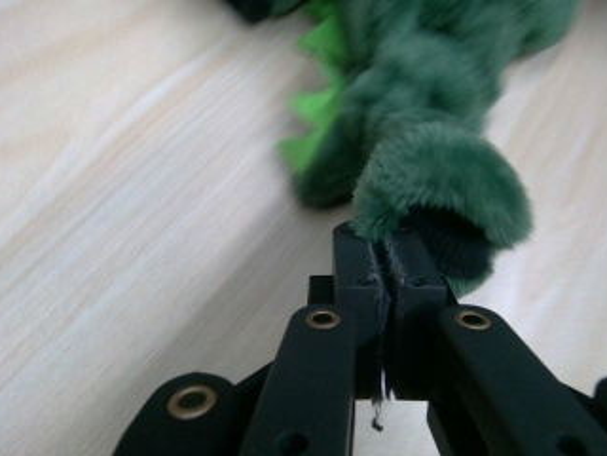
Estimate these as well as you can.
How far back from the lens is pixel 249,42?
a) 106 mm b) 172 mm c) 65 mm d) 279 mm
b
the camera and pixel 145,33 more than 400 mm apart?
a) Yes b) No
b
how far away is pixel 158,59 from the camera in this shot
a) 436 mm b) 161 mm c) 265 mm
b
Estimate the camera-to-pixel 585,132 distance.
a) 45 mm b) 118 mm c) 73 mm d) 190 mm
d
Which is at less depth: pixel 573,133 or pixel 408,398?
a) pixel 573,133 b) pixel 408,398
b
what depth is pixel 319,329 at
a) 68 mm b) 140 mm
a
